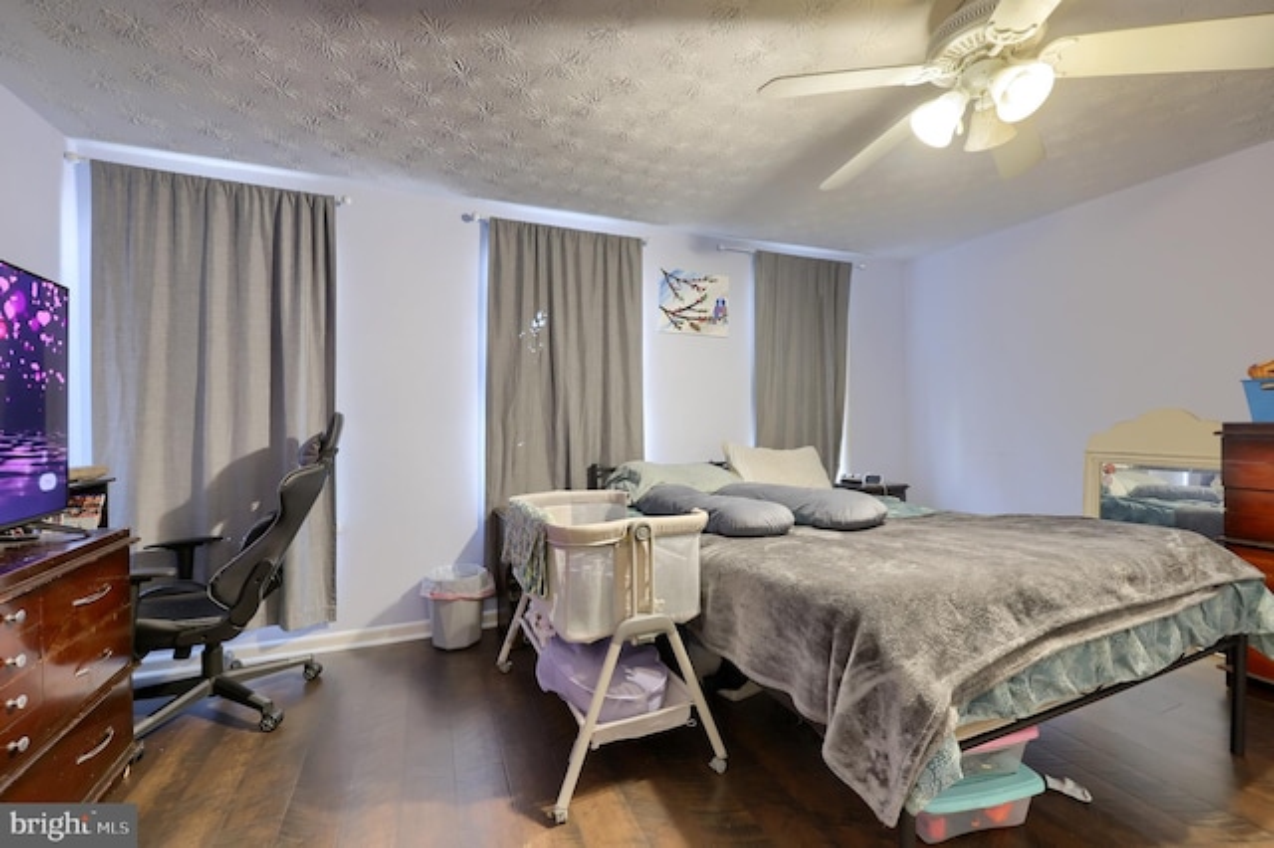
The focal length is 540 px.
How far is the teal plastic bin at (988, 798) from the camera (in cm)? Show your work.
Opposite edges: (915, 821), (1046, 789)
Real size ≈ 36.6 cm
Size in the image = √((1046 − 915)² + (821 − 789)²) = 135 px
Depth = focal length × real size ÷ size in the image = 540 × 36.6 ÷ 135 = 146.4 cm
